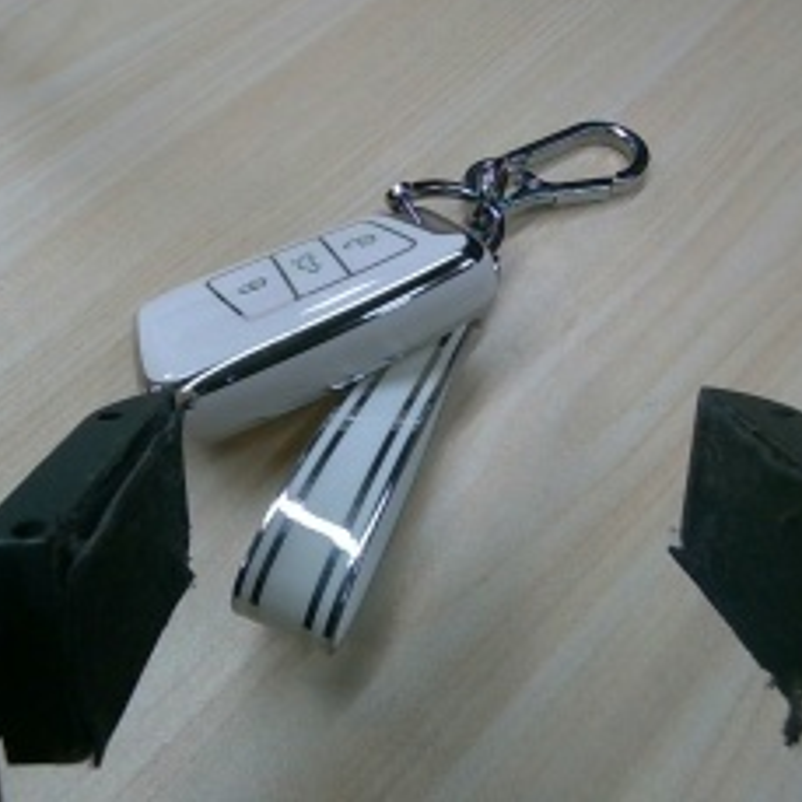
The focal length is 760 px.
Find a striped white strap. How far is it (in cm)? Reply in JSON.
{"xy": [320, 544], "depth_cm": 11.6}
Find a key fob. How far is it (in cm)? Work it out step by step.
Location: (288, 323)
Edges: (148, 383), (486, 248)
Apparent span = √((486 − 148)² + (383 − 248)²) = 364 px
Physical span ≈ 6.3 cm
Distance = focal length × physical span / apparent span = 760 × 6.3 / 364 = 13.2 cm
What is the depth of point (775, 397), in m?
0.147
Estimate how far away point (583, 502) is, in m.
0.138
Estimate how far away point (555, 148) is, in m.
0.181
